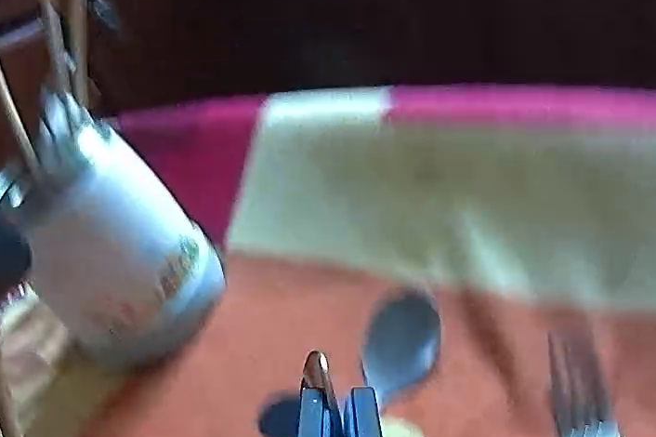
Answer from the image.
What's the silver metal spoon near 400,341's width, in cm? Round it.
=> 4 cm
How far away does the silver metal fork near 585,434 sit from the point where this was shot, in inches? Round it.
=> 8 in
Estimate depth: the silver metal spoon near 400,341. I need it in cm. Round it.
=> 27 cm
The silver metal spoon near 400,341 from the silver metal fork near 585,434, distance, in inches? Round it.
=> 4 in
